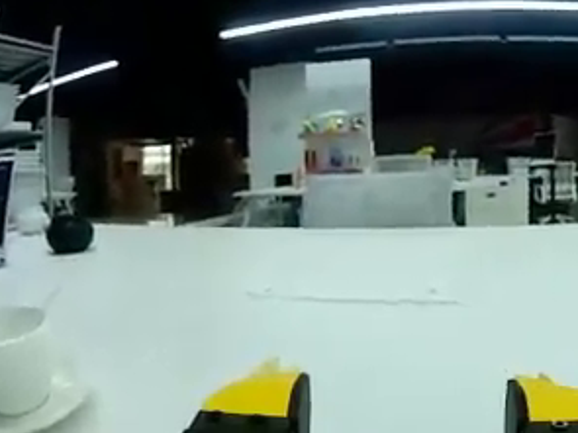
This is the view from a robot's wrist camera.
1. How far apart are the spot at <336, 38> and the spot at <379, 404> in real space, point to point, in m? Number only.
5.017
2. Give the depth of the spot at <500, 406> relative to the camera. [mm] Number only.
248
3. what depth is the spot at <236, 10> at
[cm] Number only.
381.8
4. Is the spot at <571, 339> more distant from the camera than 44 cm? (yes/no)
No
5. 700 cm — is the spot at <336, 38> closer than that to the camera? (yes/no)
Yes
